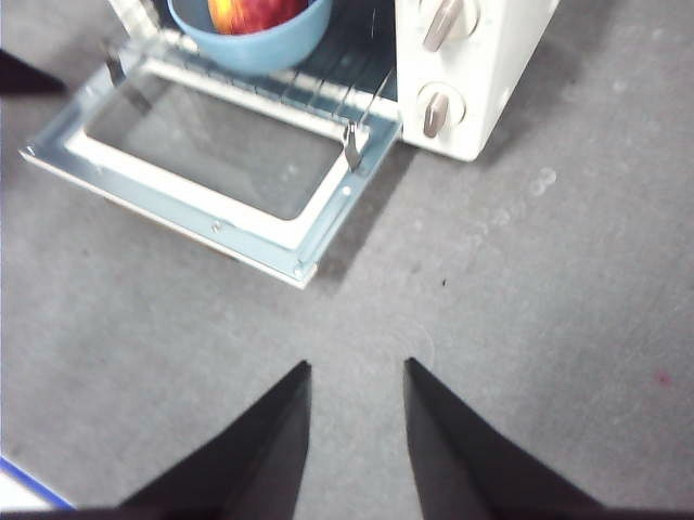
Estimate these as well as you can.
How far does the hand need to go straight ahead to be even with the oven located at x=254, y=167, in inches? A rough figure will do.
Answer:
approx. 13 in
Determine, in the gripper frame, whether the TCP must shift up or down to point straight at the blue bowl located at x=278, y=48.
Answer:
up
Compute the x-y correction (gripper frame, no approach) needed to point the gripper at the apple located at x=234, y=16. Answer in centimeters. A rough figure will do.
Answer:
9 cm to the left, then 11 cm up
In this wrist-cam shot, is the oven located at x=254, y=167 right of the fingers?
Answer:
no
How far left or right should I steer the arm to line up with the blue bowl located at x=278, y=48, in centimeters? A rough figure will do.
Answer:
5 cm to the left
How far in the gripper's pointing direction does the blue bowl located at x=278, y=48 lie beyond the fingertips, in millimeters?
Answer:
approx. 272 mm
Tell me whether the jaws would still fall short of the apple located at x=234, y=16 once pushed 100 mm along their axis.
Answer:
yes
